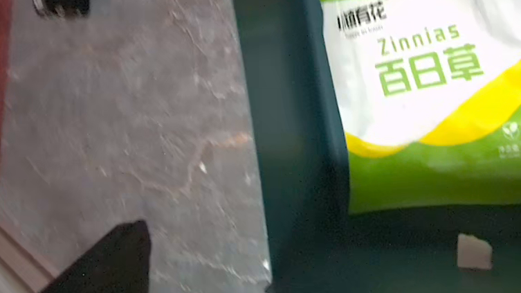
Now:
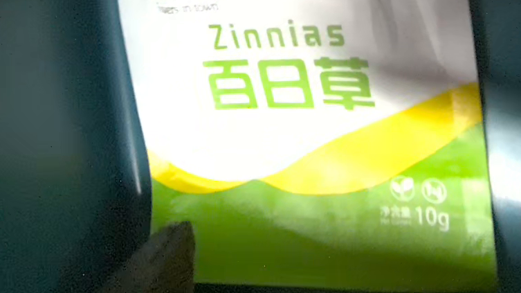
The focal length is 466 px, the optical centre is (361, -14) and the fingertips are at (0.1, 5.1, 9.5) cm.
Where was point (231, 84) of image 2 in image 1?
[393, 77]
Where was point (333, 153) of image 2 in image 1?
[462, 112]
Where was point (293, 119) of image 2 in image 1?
[434, 93]
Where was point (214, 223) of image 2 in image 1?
[391, 174]
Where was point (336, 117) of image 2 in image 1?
[461, 87]
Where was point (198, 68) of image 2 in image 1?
[373, 70]
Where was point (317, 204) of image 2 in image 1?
[456, 151]
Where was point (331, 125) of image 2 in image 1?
[458, 93]
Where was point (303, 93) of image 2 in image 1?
[438, 74]
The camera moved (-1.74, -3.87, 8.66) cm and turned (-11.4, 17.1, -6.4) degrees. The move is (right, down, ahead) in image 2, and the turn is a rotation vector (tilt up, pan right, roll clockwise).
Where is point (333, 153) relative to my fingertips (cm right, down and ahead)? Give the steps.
In image 1: (462, 112)
Lens distortion: small
With the camera's turn undone = (462, 112) rotated by (11.4, -17.1, 6.4) degrees = (311, 17)
Shift in y = 17 - 153 = -136 px
Pixels from centre = 17 - (-14) = 31 px
Depth = (focal length * move down - pixels from centre * move ahead) / shift = (466 * (-3.87) - 31 * 8.66) / (-136) = (-1803.42 - 268.46) / (-136) = -2071.88 / (-136) = 15.2 cm
Right of the camera ≈ -0.9 cm
Down from the camera ≈ 5.1 cm
From the fingertips = (right, down, depth) - fingertips = (-0.9, 5.1, 15.2) - (0.1, 5.1, 9.5) = (-1.0, 0.0, 5.7) cm
Between the fingers? no
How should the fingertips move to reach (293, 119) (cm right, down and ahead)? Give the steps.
In image 1: (434, 93)
Lens distortion: small
With the camera's turn undone = (434, 93) rotated by (11.4, -17.1, 6.4) degrees = (287, -2)
Shift in y = -2 - 119 = -121 px
Pixels from centre = -2 - (-14) = 12 px
Depth = (focal length * move down - pixels from centre * move ahead) / shift = (466 * (-3.87) - 12 * 8.66) / (-121) = (-1803.42 - 103.92) / (-121) = -1907.34 / (-121) = 15.8 cm
Right of the camera ≈ -2.3 cm
Down from the camera ≈ 4.2 cm
From the fingertips = (right, down, depth) - fingertips = (-2.3, 4.2, 15.8) - (0.1, 5.1, 9.5) = (-2.4, -0.9, 6.3) cm
Between the fingers? no
